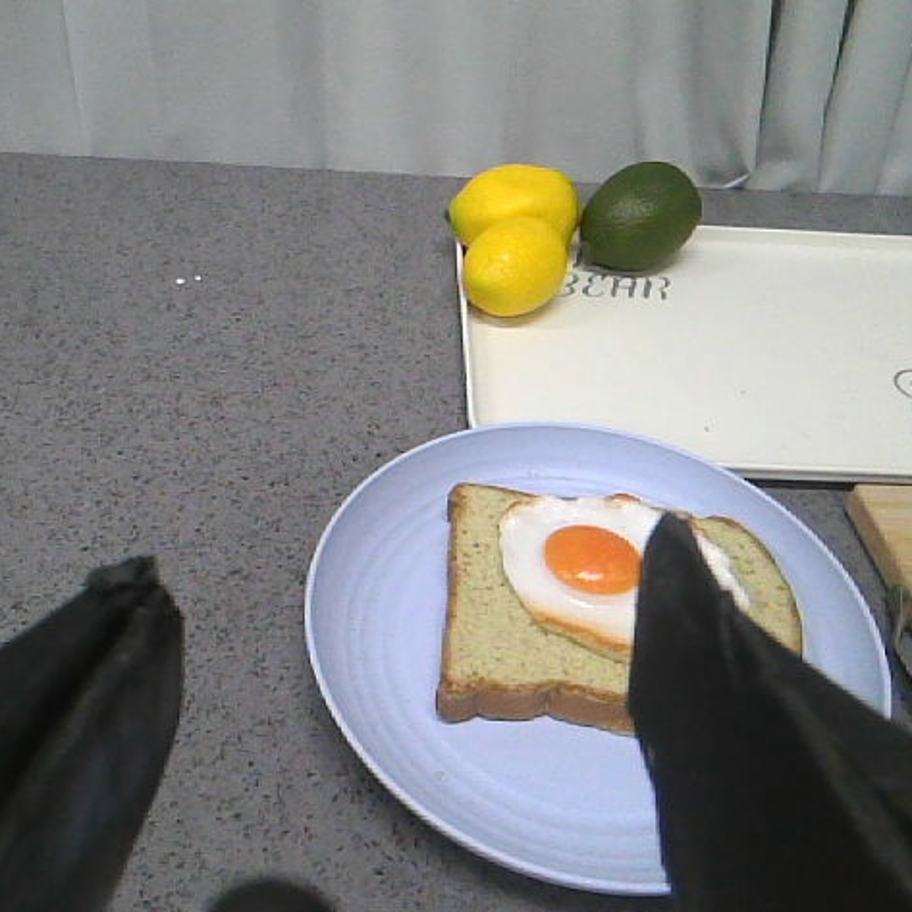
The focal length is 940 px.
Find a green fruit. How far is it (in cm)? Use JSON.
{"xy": [643, 213], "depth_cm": 60.8}
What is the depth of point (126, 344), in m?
0.547
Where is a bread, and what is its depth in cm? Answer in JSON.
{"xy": [509, 670], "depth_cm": 35.5}
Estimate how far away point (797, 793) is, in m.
0.080
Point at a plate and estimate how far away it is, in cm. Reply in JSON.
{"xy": [544, 795], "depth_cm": 34.4}
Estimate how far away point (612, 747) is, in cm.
36.1
